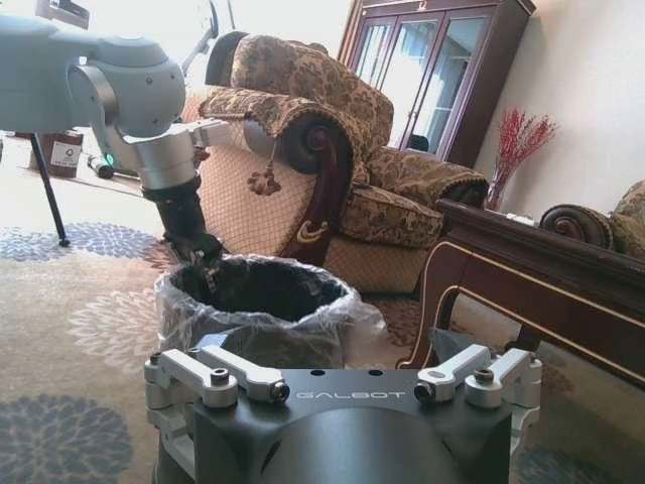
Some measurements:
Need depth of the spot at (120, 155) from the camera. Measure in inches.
15.5 in.
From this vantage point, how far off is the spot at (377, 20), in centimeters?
372.4 cm.
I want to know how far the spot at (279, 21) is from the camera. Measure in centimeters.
349.3 cm.
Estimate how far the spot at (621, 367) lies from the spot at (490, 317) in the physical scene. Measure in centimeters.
133.3 cm.
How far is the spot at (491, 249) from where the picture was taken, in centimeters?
94.0 cm.
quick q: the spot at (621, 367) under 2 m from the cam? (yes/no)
Yes.
